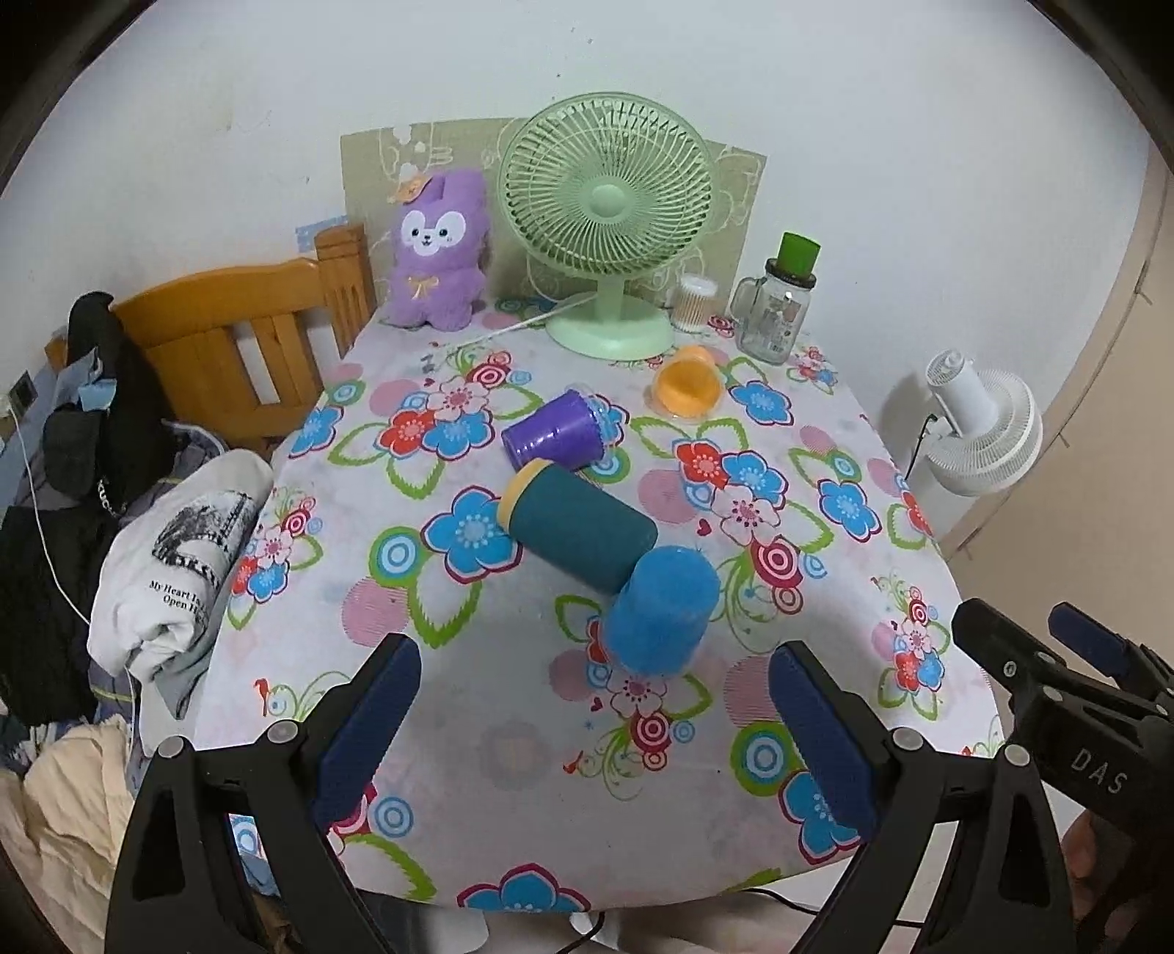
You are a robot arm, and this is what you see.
width of the small container @ x=654, y=627?
Answer: approx. 2.2 in
Compute the depth of the purple cup @ x=560, y=432 in camera coordinates.
Answer: approx. 14.5 in
If I'm looking through this camera, how far away is the small container @ x=654, y=627?
Answer: approx. 10.0 in
